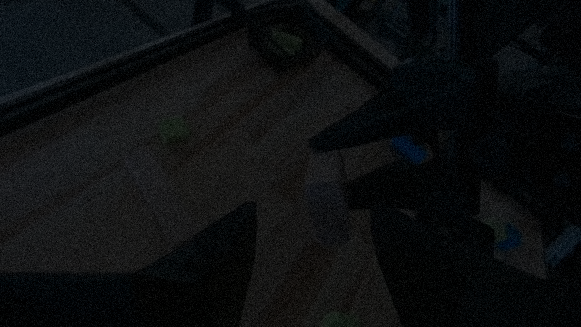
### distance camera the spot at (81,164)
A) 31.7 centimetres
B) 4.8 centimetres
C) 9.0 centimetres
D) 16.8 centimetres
A)

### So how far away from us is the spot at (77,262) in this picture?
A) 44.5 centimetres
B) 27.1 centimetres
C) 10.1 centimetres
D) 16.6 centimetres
B)

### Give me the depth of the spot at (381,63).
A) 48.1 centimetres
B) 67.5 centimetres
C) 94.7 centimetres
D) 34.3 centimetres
B)

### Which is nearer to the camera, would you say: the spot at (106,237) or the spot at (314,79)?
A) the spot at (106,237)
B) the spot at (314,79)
A)

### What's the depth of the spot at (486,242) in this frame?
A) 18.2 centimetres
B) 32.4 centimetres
A)

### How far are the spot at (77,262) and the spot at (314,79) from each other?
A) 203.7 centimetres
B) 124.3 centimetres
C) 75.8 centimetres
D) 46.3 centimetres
D)

